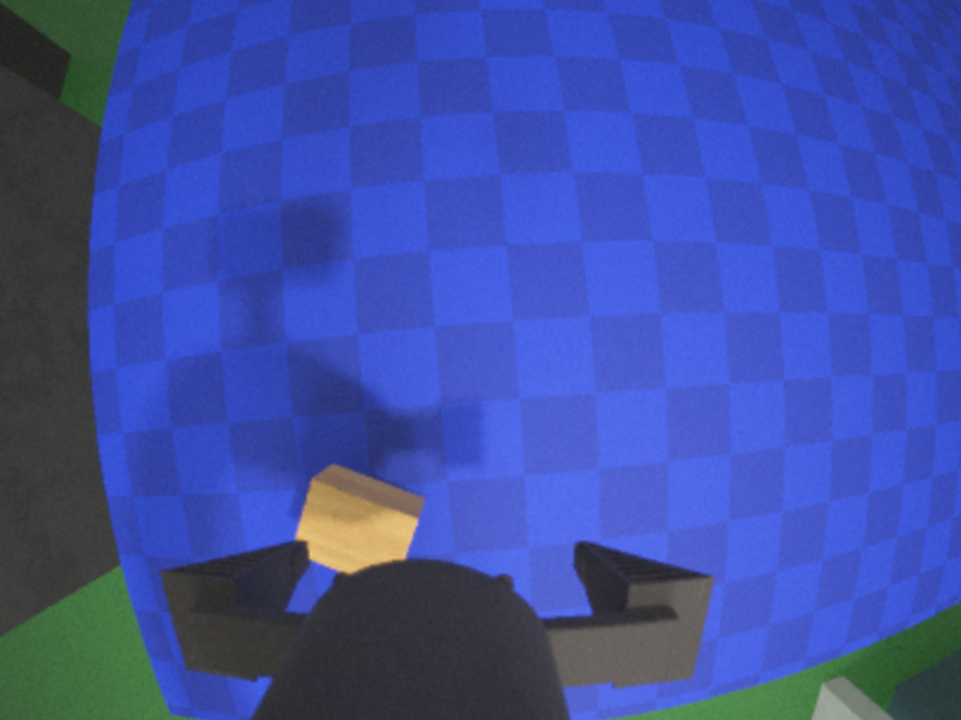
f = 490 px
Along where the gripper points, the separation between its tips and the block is 6.3 cm.
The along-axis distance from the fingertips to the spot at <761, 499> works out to 10.1 cm.
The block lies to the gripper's left.
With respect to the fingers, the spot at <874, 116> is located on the right.
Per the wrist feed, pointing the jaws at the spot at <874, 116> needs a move up.
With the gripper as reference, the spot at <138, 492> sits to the left.
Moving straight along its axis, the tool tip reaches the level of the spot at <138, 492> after 10.3 cm.
